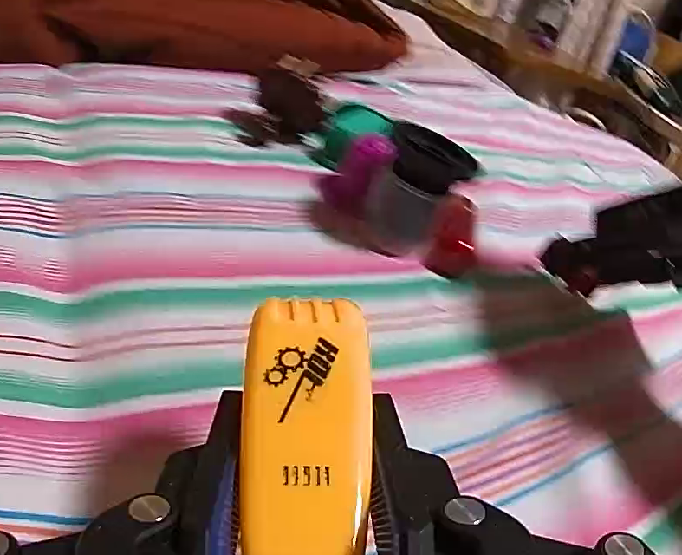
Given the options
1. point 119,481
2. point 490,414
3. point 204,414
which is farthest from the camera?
point 490,414

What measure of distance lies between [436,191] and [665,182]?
60.8 cm

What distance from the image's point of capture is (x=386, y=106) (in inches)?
20.48

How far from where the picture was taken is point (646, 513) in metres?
0.205

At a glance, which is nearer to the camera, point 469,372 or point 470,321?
point 469,372

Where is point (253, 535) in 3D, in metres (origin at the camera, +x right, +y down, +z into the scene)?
(-0.015, 0.046, 0.086)

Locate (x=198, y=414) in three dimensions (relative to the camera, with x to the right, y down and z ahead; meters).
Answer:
(-0.052, 0.051, 0.187)

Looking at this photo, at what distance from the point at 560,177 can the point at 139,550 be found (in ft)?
1.814

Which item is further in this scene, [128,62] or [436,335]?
[128,62]

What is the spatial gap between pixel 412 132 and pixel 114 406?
220mm

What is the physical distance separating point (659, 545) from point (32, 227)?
0.343 m

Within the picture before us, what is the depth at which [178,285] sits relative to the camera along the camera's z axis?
0.775ft

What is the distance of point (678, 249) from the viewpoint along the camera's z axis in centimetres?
22.7

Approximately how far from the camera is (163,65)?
44.5 cm

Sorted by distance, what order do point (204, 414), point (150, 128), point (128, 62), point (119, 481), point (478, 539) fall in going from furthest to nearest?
1. point (128, 62)
2. point (150, 128)
3. point (204, 414)
4. point (119, 481)
5. point (478, 539)

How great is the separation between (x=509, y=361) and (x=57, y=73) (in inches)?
16.22

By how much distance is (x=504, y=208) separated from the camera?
1.384ft

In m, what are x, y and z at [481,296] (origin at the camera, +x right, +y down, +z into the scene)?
(0.083, 0.011, 0.306)

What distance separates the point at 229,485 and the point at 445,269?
0.783 feet

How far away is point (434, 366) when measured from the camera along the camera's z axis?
0.245 meters

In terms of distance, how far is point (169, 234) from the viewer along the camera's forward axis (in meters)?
0.262

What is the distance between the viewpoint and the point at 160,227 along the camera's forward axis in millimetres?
264

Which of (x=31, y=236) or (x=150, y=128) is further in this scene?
(x=150, y=128)
